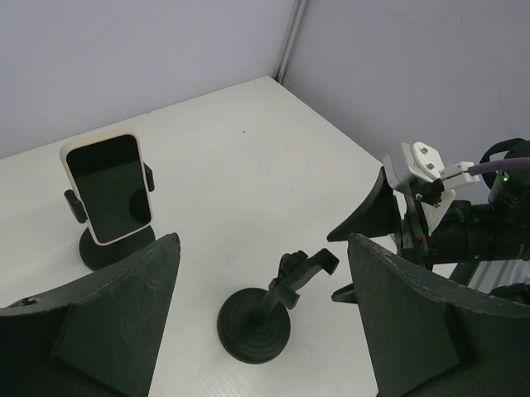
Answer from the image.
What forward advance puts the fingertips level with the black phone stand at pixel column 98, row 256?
16 centimetres
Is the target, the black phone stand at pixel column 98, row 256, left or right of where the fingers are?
left
